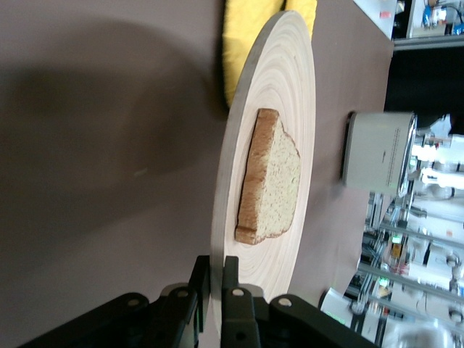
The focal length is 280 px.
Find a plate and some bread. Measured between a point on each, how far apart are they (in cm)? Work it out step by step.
Plate: pixel (290, 101), depth: about 24.8 cm
Bread: pixel (272, 181), depth: about 20.7 cm
Difference across the image: about 7.3 cm
Depth difference = 24.8 - 20.7 = 4.1 cm
Total distance = sqrt(difference across the image^2 + depth difference^2) = sqrt(7.3^2 + 4.1^2) = 8.4 cm
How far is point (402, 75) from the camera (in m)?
1.355
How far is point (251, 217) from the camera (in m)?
0.192
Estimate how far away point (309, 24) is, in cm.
48.4
